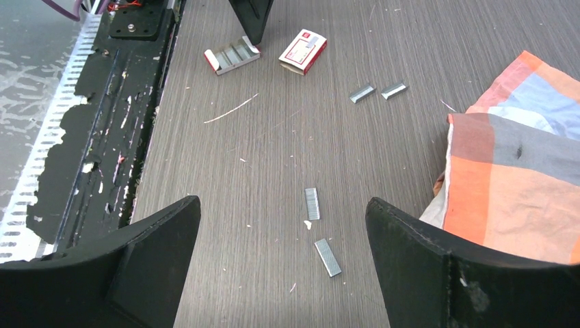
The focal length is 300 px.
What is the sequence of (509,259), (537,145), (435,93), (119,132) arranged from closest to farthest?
1. (509,259)
2. (537,145)
3. (119,132)
4. (435,93)

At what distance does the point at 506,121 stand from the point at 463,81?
136mm

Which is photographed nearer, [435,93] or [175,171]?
[175,171]

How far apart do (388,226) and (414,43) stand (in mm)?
401

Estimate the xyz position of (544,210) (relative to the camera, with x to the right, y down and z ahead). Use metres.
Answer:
(0.228, 0.038, 0.258)

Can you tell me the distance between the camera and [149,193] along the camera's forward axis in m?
0.33

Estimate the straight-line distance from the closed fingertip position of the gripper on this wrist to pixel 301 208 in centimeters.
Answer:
17.6

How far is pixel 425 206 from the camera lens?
32.4cm

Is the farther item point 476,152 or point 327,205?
point 327,205

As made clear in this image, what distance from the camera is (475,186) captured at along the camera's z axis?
0.849ft

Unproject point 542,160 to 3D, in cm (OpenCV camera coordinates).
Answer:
(22.7, -0.6, 25.9)

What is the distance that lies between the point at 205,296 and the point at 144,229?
8.54 inches

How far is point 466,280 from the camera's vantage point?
66 mm

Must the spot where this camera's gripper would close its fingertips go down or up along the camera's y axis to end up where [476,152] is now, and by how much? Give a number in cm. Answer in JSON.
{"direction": "up", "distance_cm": 3.2}

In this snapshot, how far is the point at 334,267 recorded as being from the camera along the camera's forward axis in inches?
11.53

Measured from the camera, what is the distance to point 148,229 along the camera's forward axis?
0.322 feet

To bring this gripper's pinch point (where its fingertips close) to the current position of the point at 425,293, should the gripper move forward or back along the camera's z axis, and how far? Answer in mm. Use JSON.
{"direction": "back", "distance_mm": 63}

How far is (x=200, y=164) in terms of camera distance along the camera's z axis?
34.6 cm

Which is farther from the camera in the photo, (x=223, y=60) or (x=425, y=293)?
(x=223, y=60)

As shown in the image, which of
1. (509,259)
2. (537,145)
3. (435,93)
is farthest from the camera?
(435,93)

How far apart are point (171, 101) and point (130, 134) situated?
0.213 feet

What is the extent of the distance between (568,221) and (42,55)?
0.65 m

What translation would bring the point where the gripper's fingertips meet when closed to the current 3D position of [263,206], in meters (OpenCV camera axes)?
(-0.022, 0.025, 0.175)

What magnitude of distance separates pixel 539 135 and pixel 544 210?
2.79 inches

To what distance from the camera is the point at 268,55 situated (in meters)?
0.42

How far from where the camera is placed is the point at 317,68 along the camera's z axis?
0.41 m

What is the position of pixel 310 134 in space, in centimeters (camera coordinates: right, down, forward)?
(2.9, -4.0, 36.2)
